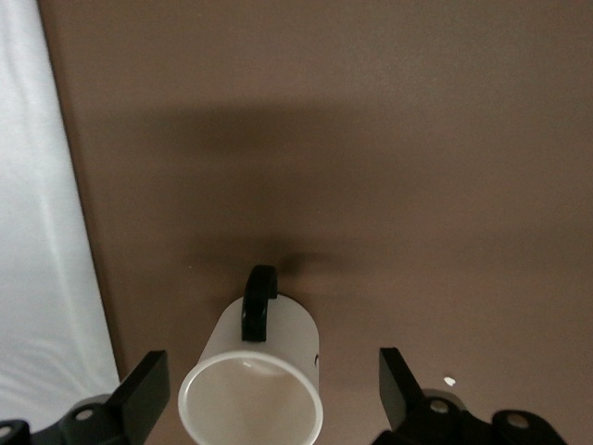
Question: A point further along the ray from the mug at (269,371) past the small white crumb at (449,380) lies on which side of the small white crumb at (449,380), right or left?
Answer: Right

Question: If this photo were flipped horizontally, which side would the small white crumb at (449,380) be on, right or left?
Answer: Left

